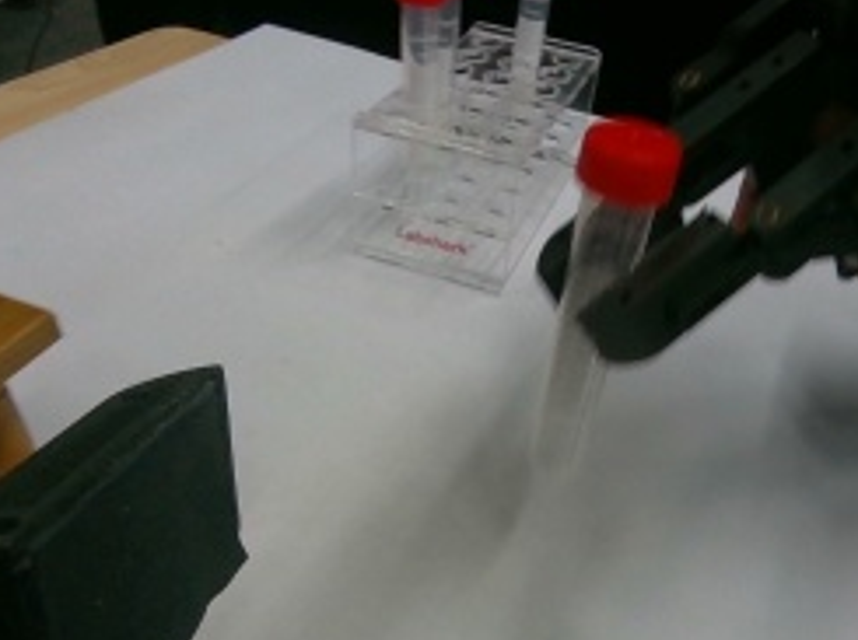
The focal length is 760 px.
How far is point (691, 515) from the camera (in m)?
0.285
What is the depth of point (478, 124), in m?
0.360
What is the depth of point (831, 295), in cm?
40.7
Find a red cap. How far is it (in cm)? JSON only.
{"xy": [628, 162], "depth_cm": 15.5}
